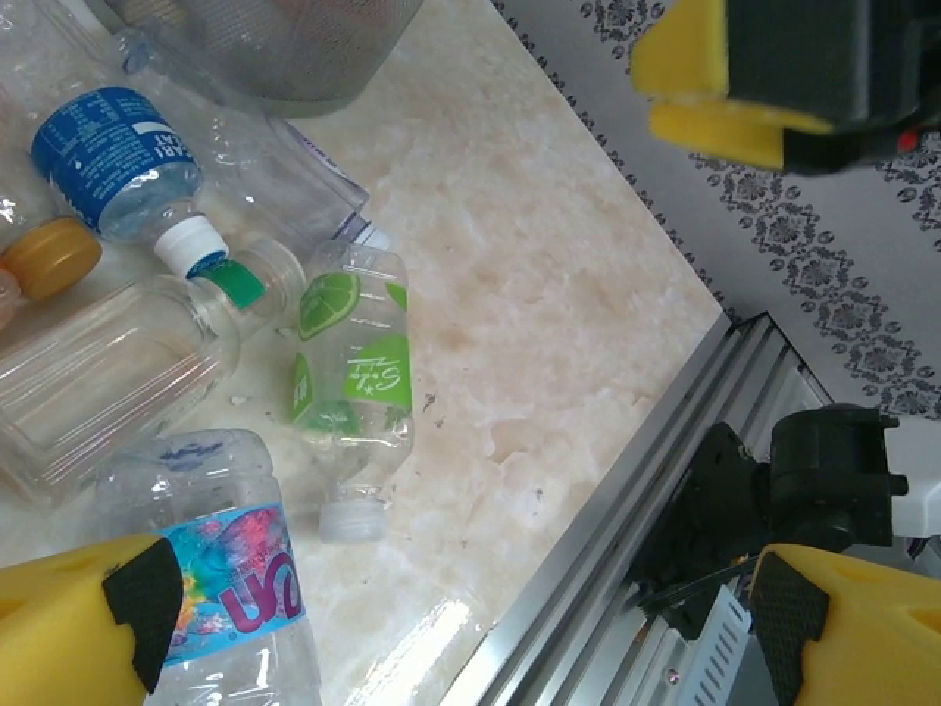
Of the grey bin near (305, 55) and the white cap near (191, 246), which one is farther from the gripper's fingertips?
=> The grey bin.
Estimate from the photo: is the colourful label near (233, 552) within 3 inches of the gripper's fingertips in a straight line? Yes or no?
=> No.
